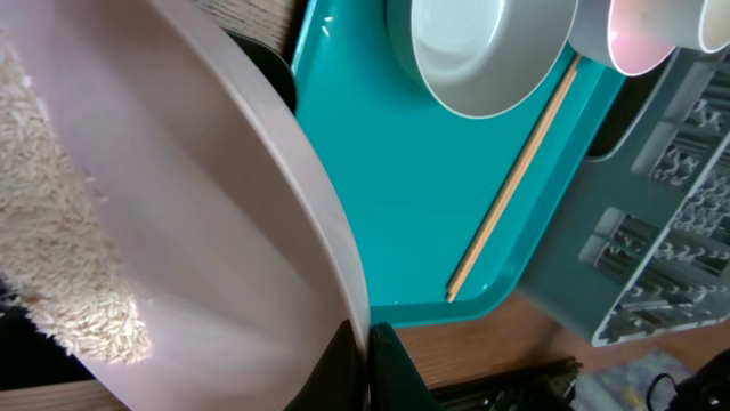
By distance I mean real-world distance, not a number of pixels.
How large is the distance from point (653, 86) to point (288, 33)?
33.2 centimetres

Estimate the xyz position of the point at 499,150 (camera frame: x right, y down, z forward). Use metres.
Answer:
(0.114, -0.049, 0.317)

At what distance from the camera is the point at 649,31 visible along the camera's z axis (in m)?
0.24

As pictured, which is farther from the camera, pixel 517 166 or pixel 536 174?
pixel 536 174

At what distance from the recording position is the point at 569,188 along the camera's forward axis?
38.0cm

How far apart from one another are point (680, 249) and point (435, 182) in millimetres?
491

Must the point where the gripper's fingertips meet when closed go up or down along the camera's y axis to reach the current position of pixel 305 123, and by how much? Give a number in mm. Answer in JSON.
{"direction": "up", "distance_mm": 85}

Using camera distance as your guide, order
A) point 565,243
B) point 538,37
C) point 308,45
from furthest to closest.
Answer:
point 565,243
point 538,37
point 308,45

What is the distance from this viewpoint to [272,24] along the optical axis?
0.19 meters

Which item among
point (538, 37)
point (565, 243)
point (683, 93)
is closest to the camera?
point (538, 37)

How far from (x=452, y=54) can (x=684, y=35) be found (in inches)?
5.68

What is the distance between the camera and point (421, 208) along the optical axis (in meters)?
0.30

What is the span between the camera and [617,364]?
79.6 cm

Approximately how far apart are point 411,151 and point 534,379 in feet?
1.53

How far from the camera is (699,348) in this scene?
0.93 m

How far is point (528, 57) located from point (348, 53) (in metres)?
0.12

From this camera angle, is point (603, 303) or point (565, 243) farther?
point (565, 243)

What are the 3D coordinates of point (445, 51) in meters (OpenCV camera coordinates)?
(0.053, -0.103, 0.247)

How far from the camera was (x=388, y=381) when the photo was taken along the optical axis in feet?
0.20

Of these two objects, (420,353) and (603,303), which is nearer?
(603,303)

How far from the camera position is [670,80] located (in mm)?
323

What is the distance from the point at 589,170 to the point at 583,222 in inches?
2.03

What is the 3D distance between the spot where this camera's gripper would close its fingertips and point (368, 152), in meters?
0.18

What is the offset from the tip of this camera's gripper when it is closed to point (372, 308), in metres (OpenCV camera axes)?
(0.007, 0.056, 0.232)

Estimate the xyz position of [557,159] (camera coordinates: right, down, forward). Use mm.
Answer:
(189, -47, 364)

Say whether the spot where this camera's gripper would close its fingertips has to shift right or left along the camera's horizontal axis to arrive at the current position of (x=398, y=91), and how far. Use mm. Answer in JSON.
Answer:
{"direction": "right", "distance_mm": 23}

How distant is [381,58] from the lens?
0.757 feet
